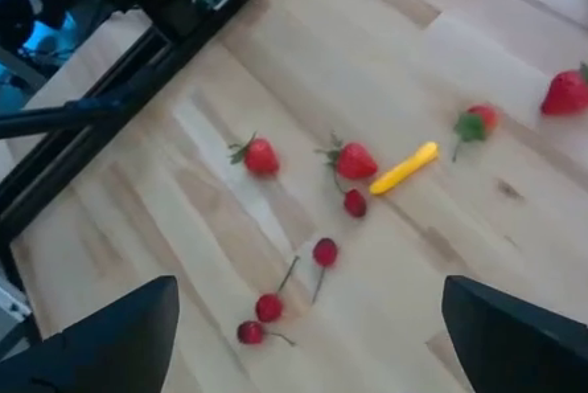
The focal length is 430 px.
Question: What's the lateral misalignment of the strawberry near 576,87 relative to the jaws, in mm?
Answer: 204 mm right, roughly.

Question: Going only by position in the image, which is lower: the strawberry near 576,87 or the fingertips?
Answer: In the image, the fingertips appear lower than the strawberry near 576,87.

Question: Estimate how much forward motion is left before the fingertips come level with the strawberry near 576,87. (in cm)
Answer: Around 23.0 cm to go.

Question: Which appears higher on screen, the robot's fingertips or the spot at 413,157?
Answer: The spot at 413,157 is higher in the picture.

